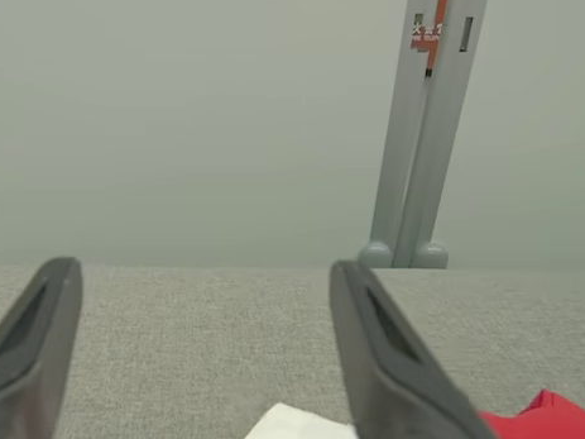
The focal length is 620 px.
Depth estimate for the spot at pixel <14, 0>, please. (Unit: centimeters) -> 58.5 cm
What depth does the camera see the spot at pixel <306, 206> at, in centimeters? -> 73.1 cm
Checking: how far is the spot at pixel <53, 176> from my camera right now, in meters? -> 0.667 m
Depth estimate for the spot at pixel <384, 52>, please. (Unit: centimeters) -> 66.9 cm
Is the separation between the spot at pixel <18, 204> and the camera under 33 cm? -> no
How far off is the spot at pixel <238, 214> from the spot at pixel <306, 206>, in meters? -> 0.079 m
